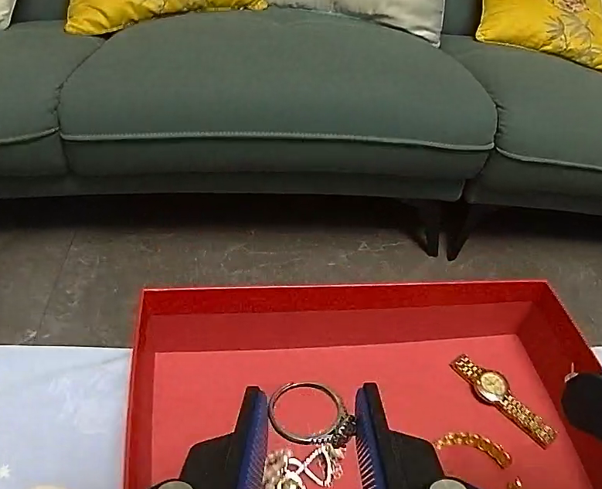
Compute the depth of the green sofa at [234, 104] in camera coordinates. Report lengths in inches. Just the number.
26.6

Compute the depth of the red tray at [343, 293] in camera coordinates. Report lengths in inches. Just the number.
9.9

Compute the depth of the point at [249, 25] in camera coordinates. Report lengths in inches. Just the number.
32.7

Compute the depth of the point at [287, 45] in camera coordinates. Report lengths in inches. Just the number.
30.5

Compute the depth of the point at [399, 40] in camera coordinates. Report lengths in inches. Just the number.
34.0

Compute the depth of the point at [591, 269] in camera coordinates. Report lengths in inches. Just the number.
40.4

